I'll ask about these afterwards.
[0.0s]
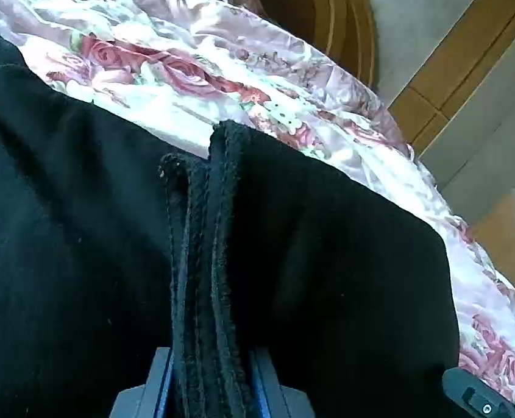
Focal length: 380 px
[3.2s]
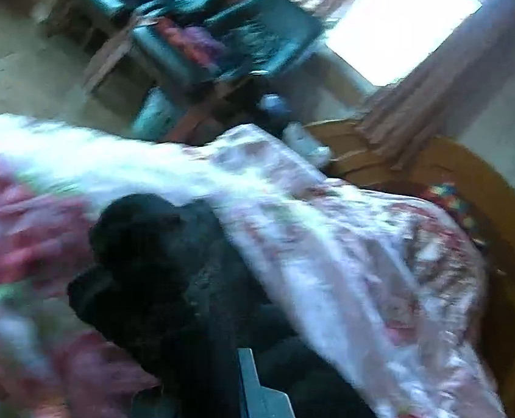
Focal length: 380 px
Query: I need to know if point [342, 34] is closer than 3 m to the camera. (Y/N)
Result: Y.
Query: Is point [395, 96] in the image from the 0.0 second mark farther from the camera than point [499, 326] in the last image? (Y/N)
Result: Y.
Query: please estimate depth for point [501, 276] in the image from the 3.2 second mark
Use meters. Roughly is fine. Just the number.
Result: 1.6
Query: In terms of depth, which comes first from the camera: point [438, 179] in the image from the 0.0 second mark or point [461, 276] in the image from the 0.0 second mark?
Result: point [461, 276] in the image from the 0.0 second mark
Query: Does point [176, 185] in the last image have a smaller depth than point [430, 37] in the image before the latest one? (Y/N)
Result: Y.
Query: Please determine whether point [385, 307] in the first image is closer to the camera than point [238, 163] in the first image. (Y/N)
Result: N.
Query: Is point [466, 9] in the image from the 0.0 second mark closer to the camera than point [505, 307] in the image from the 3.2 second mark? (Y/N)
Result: N.
